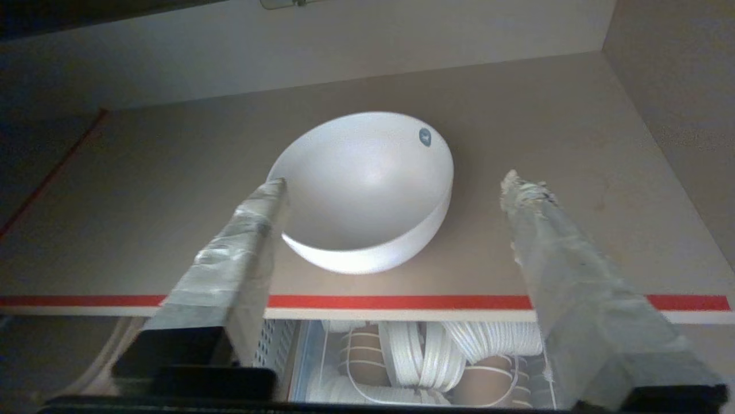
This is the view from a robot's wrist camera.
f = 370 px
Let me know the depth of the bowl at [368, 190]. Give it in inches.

11.1 in

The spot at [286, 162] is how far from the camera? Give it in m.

0.258 m

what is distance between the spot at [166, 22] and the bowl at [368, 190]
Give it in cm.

29.8 cm

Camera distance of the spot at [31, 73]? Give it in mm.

446 mm

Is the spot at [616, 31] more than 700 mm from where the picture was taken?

no

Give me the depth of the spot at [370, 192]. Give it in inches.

11.0 in

